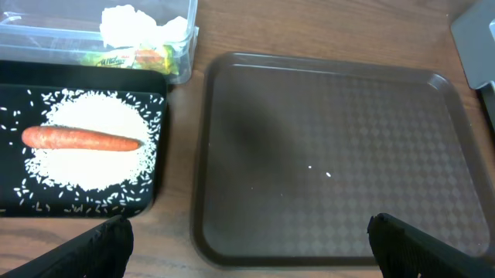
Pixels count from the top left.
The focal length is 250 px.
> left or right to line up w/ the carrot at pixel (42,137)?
left
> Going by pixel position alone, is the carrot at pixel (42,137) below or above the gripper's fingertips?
above
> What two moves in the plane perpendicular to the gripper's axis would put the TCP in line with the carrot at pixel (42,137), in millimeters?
left by 245, down by 56
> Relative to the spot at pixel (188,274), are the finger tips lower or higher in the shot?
higher
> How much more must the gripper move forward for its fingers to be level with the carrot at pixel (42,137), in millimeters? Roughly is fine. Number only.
194
